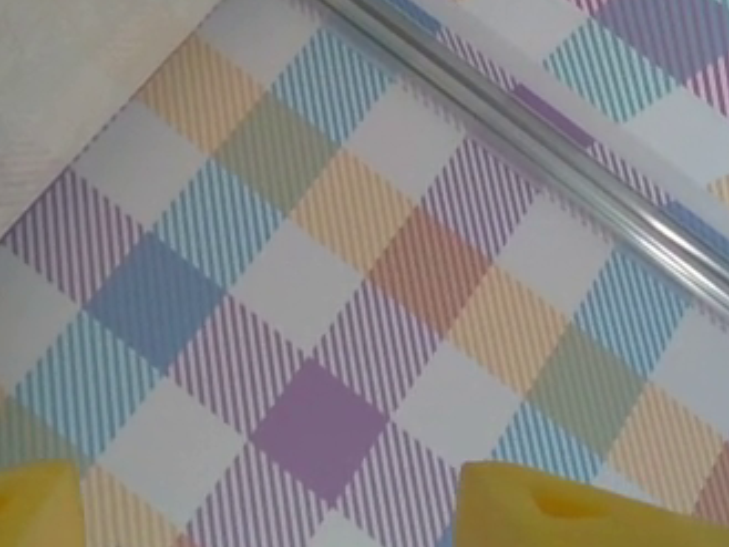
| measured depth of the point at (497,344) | 811 mm |
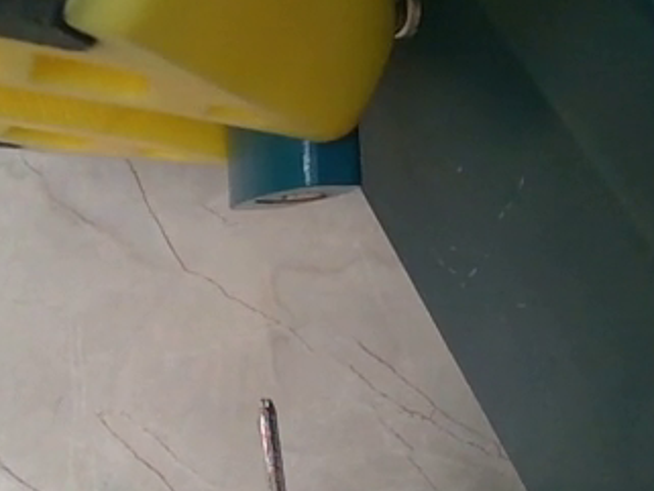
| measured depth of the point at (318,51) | 76 mm |
